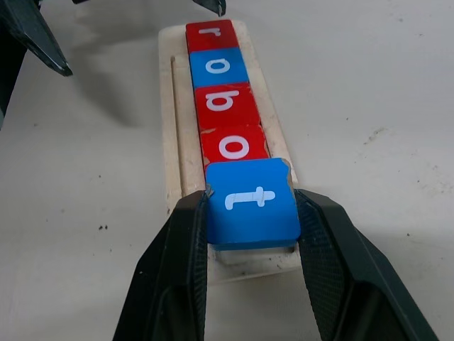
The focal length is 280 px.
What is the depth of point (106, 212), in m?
0.126
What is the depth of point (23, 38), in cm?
11.1
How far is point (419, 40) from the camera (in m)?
0.186
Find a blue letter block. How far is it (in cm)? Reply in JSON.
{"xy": [252, 212], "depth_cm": 9.0}
